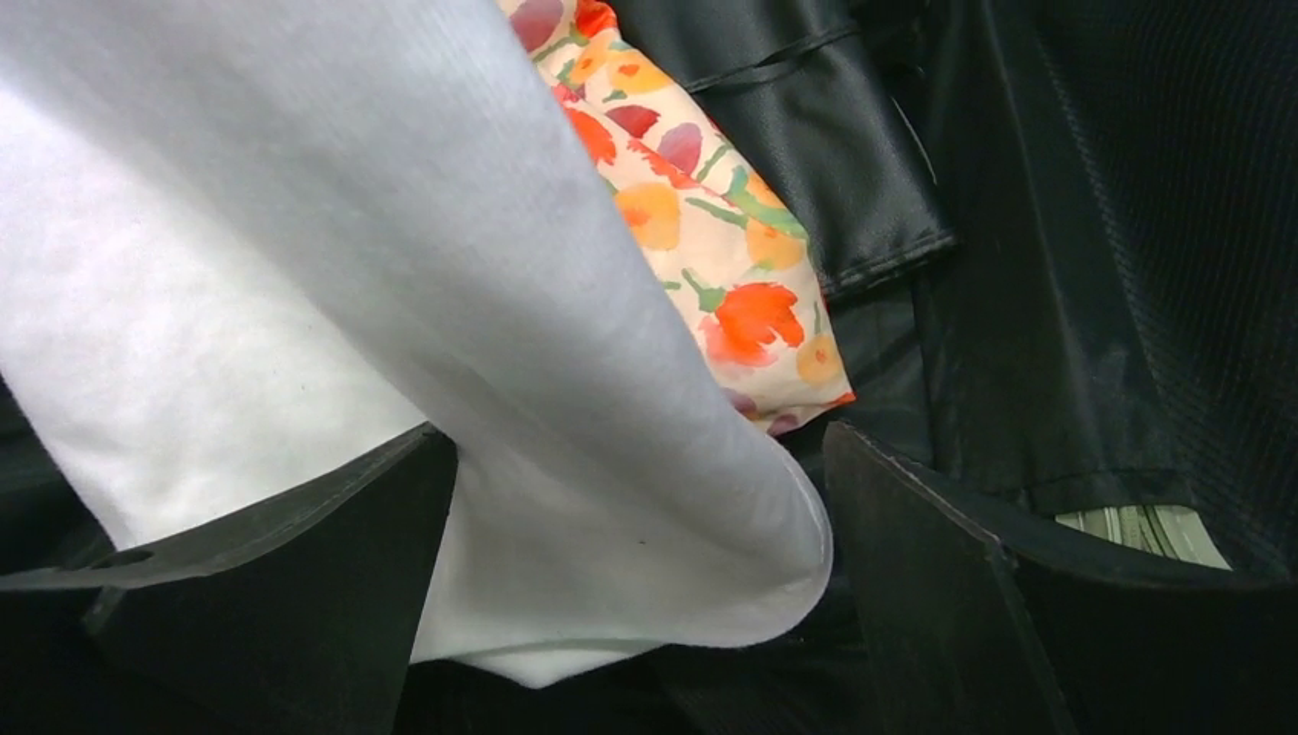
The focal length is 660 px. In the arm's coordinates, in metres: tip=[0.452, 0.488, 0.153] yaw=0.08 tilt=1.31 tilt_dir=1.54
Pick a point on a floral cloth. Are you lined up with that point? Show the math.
Floral cloth: pixel (718, 233)
Where the gripper would land, going straight down: (616, 443)
Offset right in the picture: about 0.055 m
Offset up in the picture: about 0.100 m
Picture right, in the arm's axes = (cos(yaw), sin(yaw)) = (cos(0.08), sin(0.08)) = (0.997, 0.080)
Picture up, in the arm's axes = (-sin(yaw), cos(yaw)) = (-0.080, 0.997)
Move = offset right * picture right + offset up * picture up = 0.055 * (0.997, 0.080) + 0.100 * (-0.080, 0.997) = (0.047, 0.104) m
Target = tip + move = (0.452, 0.488) + (0.047, 0.104) = (0.499, 0.592) m
Distance to move = sqrt(0.047^2 + 0.104^2) = 0.114 m
Lined up (within 0.02 m)? 0.114 >= 0.02, so no
